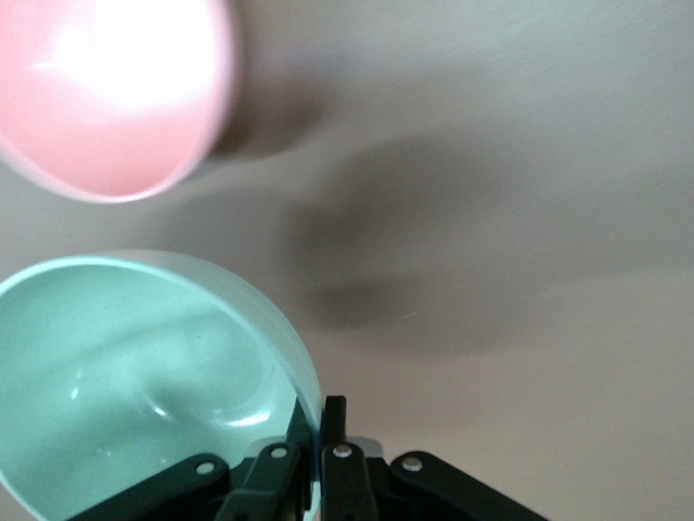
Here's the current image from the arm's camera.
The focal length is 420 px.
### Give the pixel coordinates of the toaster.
I don't see any toaster in this image.

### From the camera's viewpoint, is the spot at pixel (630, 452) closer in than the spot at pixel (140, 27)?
no

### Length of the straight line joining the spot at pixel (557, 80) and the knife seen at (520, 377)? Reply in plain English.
I can't see the knife here.

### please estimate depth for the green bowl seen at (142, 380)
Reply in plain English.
It's about 19.5 centimetres away.

